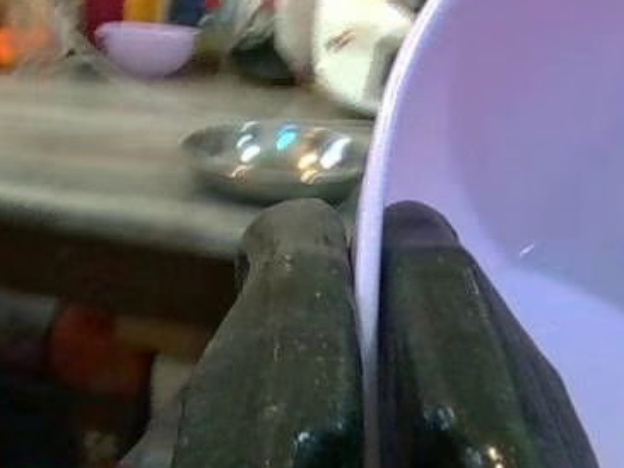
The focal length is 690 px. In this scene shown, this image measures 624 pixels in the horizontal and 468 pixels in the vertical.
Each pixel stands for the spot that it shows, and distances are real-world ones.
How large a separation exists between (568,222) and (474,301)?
0.248 feet

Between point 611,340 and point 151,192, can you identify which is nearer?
point 611,340

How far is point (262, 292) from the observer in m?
0.07

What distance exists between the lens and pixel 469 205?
0.12m

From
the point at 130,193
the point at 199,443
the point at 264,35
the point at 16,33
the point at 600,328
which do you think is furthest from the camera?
the point at 264,35

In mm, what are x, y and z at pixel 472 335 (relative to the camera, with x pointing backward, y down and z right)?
(-66, 9, 15)

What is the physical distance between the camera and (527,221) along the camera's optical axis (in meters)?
0.13

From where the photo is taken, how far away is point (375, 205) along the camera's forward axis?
7.9 cm

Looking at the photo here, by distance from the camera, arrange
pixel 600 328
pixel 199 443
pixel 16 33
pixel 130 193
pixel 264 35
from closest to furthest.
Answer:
pixel 199 443 → pixel 600 328 → pixel 130 193 → pixel 16 33 → pixel 264 35

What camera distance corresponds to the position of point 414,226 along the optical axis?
0.08 metres

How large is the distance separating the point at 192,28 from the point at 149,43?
5.55 inches

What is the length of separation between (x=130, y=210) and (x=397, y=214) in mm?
424

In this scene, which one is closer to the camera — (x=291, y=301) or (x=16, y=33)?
(x=291, y=301)

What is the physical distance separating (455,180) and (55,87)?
2.754 ft

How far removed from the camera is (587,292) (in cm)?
13.9

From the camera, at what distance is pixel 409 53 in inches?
3.36

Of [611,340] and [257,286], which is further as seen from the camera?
[611,340]

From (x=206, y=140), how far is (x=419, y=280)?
21.22 inches

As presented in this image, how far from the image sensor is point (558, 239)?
0.451ft

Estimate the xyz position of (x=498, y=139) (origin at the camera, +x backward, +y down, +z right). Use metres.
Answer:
(-0.122, -0.017, 0.032)

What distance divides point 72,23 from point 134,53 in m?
0.20

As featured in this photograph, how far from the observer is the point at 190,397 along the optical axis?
6.3 cm

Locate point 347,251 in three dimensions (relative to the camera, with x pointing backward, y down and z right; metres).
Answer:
(-0.079, 0.002, 0.004)
